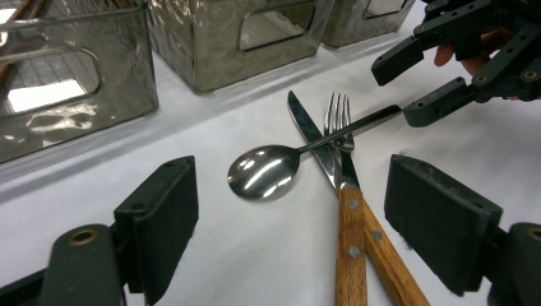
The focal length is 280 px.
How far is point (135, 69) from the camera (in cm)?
16.9
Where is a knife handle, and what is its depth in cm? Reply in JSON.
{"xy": [350, 290], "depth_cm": 13.4}
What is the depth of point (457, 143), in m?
0.247
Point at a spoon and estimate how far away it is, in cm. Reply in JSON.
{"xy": [263, 168], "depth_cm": 18.8}
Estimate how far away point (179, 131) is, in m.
0.198
